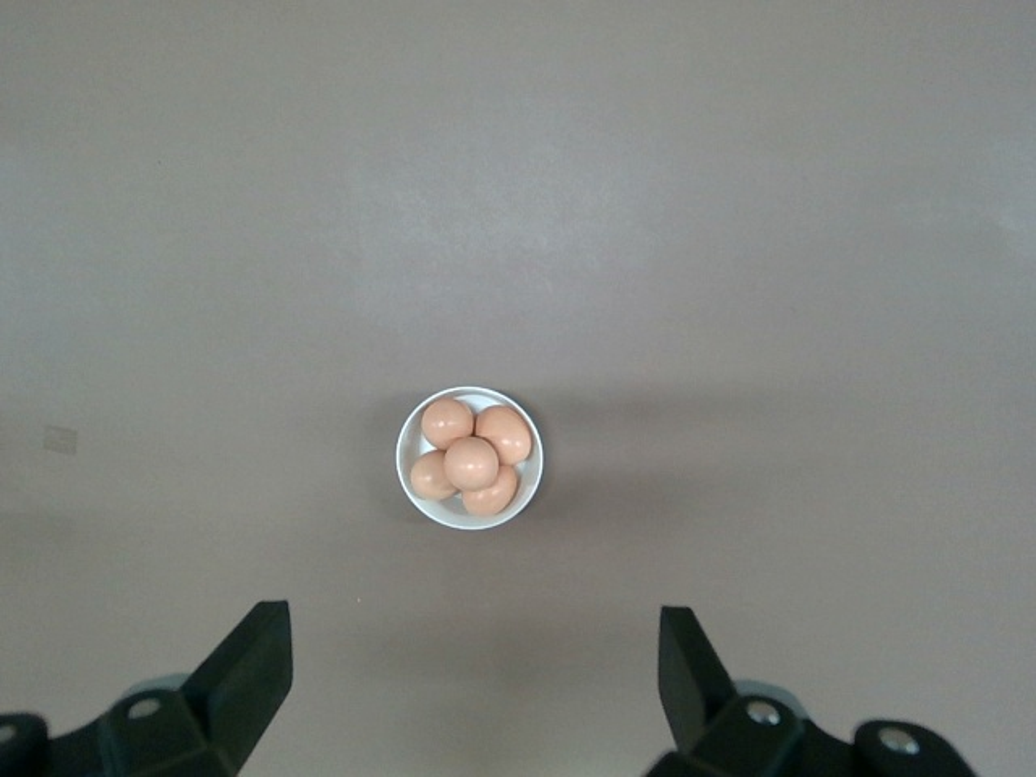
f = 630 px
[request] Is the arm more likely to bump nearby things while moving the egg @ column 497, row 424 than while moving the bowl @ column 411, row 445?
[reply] No.
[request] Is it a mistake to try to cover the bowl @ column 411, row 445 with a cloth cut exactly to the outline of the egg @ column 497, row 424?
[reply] Yes.
